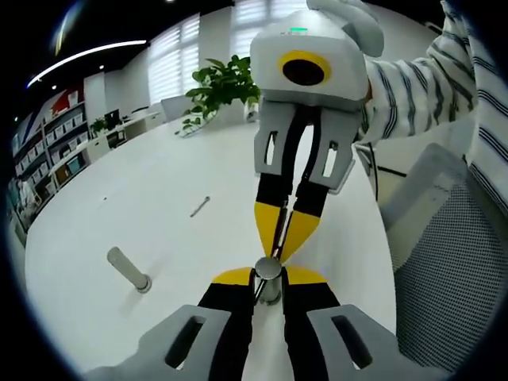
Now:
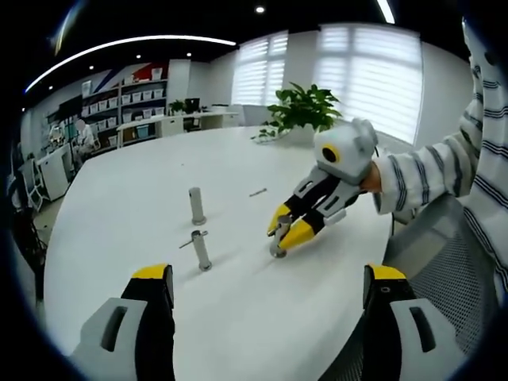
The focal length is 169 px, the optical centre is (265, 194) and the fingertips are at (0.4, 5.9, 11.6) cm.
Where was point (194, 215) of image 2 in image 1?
[132, 282]
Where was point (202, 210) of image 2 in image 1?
[138, 271]
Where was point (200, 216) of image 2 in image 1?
[141, 280]
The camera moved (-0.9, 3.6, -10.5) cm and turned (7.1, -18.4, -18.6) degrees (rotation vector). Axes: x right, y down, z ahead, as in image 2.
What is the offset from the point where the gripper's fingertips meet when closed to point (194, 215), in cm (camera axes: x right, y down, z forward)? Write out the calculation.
Match in image 1: (132, 282)
Lens distortion: too large to triangulate
Depth by eye ≈ 27.0 cm
Right of the camera ≈ -12.2 cm
Down from the camera ≈ 3.6 cm
Offset = (right, down, depth) - fingertips = (-12.2, 3.6, 27.0) - (0.4, 5.9, 11.6) = (-12.6, -2.3, 15.4) cm
Would closing now pinch that exact spot? no
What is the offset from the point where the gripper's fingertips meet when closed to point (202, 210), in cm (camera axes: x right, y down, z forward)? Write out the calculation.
Match in image 1: (138, 271)
Lens distortion: too large to triangulate
Depth by eye ≈ 27.5 cm
Right of the camera ≈ -10.9 cm
Down from the camera ≈ 2.8 cm
Offset = (right, down, depth) - fingertips = (-10.9, 2.8, 27.5) - (0.4, 5.9, 11.6) = (-11.3, -3.1, 15.9) cm
Would closing now pinch that exact spot? no
